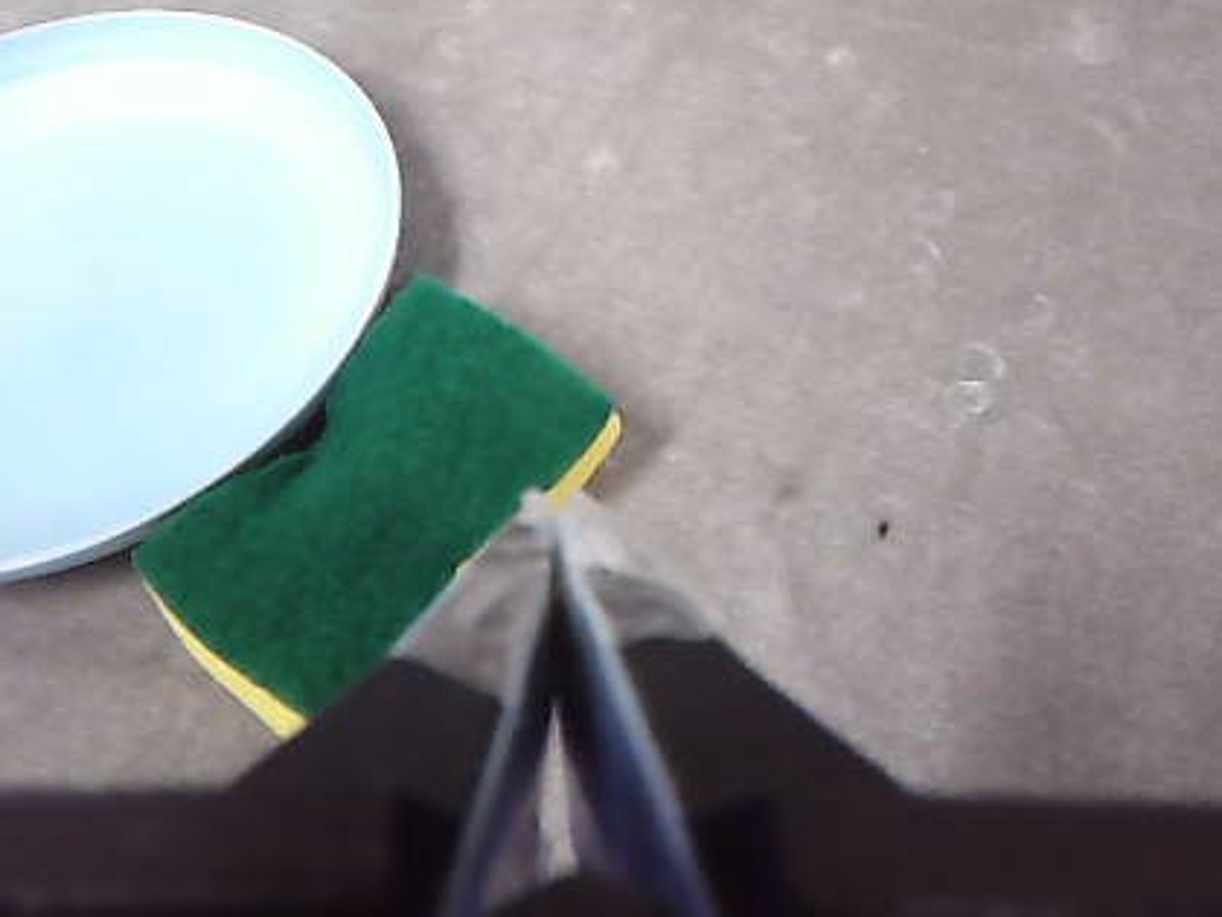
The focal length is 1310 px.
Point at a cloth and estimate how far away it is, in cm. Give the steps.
Position in the image: (376, 502)
Endpoints: (206, 667), (539, 342)
Apparent size = √((539 - 206)² + (667 - 342)²) = 465 px
Real size ≈ 10.2 cm
Distance from the camera = focal length × real size / apparent size = 1310 × 10.2 / 465 = 28.7 cm
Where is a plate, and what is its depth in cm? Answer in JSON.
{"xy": [42, 289], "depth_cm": 38.1}
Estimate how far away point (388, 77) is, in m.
0.43
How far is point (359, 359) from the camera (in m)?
0.32
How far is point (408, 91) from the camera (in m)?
0.42
